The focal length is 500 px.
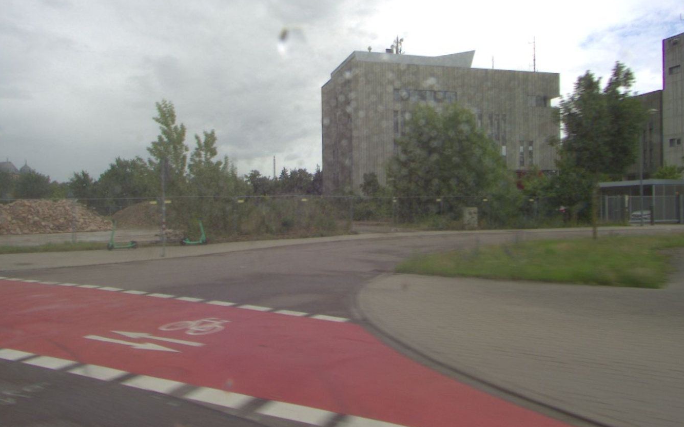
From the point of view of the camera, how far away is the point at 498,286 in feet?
32.4

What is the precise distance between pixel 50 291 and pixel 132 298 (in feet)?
5.94

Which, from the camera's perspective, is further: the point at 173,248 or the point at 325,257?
the point at 173,248

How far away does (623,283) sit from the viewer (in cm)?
1001

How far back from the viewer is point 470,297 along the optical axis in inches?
343

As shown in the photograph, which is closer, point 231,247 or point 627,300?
point 627,300

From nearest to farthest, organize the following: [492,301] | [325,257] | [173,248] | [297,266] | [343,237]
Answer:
[492,301] < [297,266] < [325,257] < [173,248] < [343,237]

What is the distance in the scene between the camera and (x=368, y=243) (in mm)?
21006

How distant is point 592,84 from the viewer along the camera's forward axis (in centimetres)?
1953

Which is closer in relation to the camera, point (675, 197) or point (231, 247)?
point (231, 247)

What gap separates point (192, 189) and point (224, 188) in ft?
8.13

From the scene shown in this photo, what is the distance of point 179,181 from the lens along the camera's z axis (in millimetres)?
22798

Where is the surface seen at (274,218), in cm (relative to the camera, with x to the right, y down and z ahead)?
(-358, 25, 2655)

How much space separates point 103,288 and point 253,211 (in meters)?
17.9

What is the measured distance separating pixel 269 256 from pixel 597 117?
12596mm

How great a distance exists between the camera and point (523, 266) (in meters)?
11.3

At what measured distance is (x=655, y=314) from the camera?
23.6 ft

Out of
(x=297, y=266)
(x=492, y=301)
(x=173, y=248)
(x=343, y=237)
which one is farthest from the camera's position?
(x=343, y=237)

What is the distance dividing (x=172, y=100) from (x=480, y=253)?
15.4 meters

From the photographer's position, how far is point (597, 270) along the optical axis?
10.3 m

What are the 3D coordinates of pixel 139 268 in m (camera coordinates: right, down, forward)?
(-5.20, 1.36, 12.58)

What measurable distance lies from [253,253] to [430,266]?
712 cm

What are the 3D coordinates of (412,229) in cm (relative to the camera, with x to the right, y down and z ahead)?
(425, 93, 3117)
